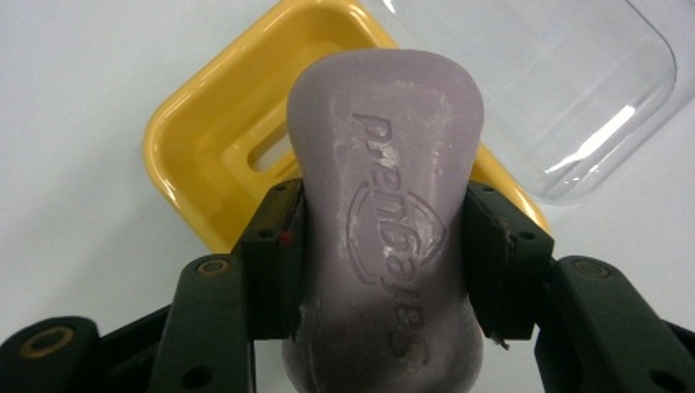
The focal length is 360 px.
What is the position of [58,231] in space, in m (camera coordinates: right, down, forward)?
(-0.128, 0.016, 0.157)

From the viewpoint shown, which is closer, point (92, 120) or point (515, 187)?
point (515, 187)

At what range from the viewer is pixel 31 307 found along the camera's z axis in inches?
6.18

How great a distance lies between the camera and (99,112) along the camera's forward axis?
0.514ft

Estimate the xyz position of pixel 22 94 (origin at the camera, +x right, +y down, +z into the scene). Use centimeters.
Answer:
(-14.5, -4.6, 15.8)

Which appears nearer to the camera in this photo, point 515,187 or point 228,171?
point 515,187

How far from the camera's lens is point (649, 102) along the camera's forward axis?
0.496 feet

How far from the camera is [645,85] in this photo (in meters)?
0.151

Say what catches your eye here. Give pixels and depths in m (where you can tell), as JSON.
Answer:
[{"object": "lid", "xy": [559, 90], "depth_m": 0.152}, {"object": "purple soap", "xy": [386, 221]}, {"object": "dish", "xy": [222, 138], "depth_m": 0.140}]

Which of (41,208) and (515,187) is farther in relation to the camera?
(41,208)

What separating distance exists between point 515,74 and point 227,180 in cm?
12.9

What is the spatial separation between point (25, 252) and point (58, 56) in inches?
3.51

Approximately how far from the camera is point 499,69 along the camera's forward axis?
0.152 m

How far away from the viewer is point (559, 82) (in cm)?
15.2

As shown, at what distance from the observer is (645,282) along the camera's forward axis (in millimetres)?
151

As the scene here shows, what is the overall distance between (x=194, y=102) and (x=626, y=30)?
0.590 ft

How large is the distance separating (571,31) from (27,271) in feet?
0.857

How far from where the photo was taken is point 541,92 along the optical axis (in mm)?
152
